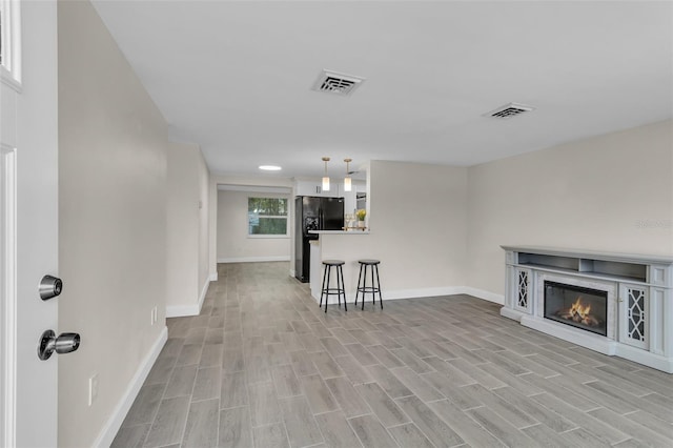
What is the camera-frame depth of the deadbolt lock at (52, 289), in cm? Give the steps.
Edge pixels: (47, 274), (47, 300)
Real size across the line of sight ~ 6.3 cm
Apparent size = 300 - 274 = 26 px
Focal length ~ 310 px
Distance from the camera = focal length * real size / apparent size = 310 * 6.3 / 26 = 75.1 cm
